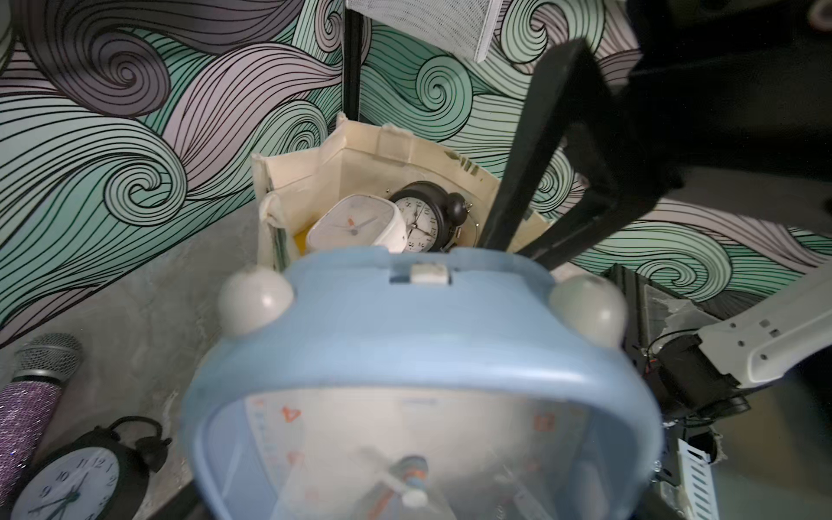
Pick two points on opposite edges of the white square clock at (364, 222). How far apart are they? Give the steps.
Physical size ≈ 10.0 cm
Endpoints: (314, 224), (404, 222)
Size in the image = √((404 - 314)² + (224 - 222)²) = 90 px
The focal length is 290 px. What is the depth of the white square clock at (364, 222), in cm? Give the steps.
Depth = focal length · physical size / size in the image = 290 · 10.0 / 90 = 32.2 cm
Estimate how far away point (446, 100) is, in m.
0.637
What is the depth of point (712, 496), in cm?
37.2
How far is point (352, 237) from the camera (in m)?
0.307
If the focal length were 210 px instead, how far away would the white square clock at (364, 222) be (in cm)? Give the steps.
Depth = focal length · physical size / size in the image = 210 · 10.0 / 90 = 23.3 cm
